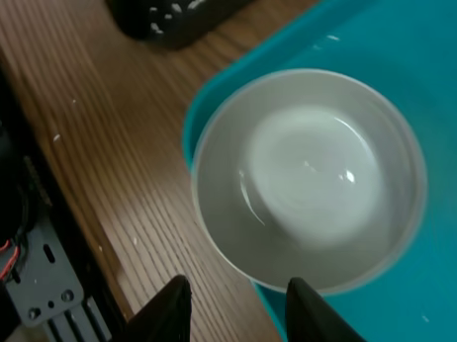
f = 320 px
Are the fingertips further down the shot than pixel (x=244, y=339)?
no
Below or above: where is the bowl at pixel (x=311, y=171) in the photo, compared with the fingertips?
above
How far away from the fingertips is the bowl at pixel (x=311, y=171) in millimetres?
132
